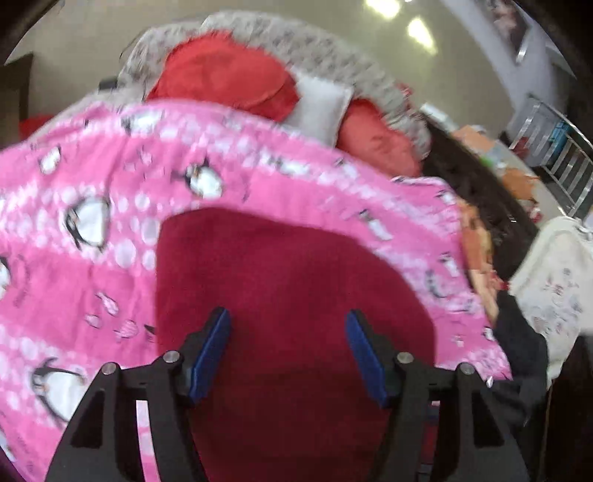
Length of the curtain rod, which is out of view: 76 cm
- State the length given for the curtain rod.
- The curtain rod's length is given as 76 cm.
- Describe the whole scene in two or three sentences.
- A bed with a pink penguin-print cover fills much of the view, with a dark red piece of cloth lying on it in front of a two-fingered gripper. Red and white pillows sit towards the back of the bed. Beyond it are a plain wall with bright reflections and a metal railing on the right.
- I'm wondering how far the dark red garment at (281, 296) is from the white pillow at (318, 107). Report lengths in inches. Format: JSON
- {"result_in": 25.7}
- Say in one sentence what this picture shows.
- A black gripper with blue-padded fingers is positioned over a dark red cloth item lying on a pink penguin-print cover on a bed.
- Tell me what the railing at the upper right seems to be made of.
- It seems to be made of metal.
